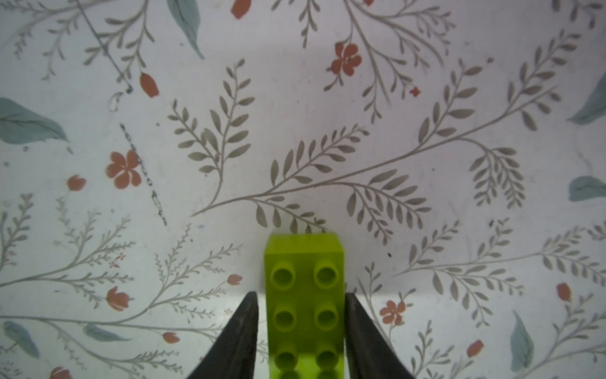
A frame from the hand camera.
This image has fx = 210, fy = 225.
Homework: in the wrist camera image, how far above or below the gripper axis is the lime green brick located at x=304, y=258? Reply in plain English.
To line the gripper up with the lime green brick located at x=304, y=258 in its own frame, it must move 2.6 centimeters up.

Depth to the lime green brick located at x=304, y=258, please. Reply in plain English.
Looking through the camera, the lime green brick located at x=304, y=258 is about 8.4 centimeters away.

